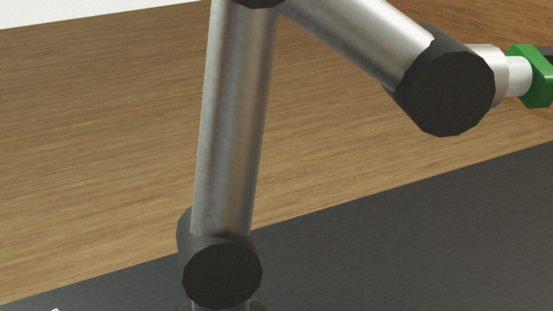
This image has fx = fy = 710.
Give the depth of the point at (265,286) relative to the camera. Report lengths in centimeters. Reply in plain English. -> About 99.5 cm from the camera.
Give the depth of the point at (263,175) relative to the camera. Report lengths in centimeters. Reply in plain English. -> About 293.0 cm from the camera.
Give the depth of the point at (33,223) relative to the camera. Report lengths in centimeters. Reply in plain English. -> About 262.6 cm from the camera.
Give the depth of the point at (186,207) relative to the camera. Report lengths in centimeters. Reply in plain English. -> About 271.3 cm from the camera.
